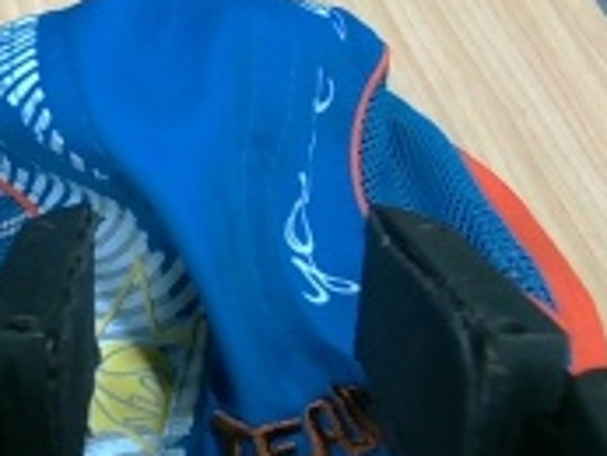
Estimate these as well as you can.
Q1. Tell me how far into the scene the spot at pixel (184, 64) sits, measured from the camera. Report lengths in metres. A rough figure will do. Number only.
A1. 0.12

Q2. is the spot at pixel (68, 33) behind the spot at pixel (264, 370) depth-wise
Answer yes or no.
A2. Yes

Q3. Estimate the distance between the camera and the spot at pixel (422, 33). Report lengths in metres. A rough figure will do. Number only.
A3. 0.48

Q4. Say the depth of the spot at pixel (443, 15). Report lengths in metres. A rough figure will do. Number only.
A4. 0.49

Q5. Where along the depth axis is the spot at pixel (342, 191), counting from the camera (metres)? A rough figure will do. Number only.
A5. 0.16

